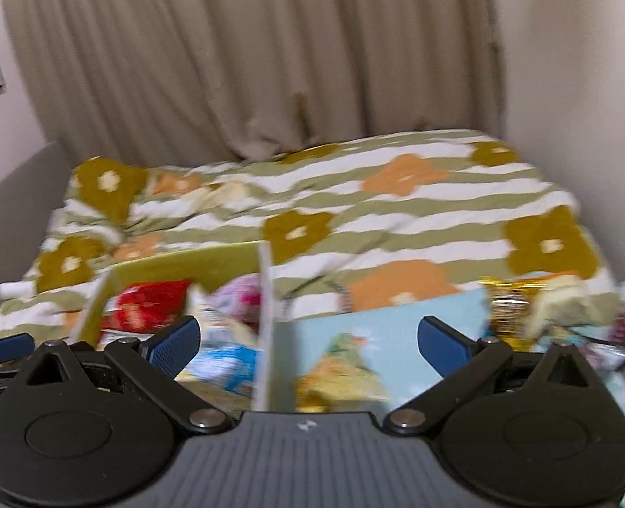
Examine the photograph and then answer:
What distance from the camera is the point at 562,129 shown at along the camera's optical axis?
0.878 metres

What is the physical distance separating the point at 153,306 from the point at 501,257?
2.396 feet

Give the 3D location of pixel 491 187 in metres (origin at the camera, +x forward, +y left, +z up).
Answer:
(0.921, -0.547, 0.200)

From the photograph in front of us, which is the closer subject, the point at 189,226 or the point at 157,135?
the point at 189,226

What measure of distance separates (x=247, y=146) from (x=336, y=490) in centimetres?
137.1

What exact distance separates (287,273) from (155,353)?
72.4 centimetres

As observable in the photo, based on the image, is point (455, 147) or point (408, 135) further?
point (408, 135)

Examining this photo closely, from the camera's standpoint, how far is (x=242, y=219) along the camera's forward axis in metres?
1.049

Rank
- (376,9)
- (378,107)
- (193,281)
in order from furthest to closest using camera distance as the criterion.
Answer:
(378,107)
(376,9)
(193,281)

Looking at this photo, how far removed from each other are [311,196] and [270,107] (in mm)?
496

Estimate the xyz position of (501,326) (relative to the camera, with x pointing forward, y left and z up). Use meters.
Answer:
(0.357, -0.227, -0.089)

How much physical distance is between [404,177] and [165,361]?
103.3 centimetres

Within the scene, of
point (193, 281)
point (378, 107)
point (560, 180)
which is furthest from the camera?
point (378, 107)

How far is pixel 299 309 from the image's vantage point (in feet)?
2.442

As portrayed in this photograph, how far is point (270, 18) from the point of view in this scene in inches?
41.52

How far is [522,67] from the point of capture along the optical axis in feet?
3.238

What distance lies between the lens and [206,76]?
112.8 centimetres

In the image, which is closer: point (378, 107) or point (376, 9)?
point (376, 9)

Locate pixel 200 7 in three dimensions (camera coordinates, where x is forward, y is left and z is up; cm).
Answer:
(97.0, 41.6, 91.8)

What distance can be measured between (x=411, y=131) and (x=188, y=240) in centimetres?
104.7

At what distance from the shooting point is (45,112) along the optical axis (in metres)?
1.178

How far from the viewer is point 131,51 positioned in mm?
1103

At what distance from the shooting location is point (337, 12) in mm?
1081
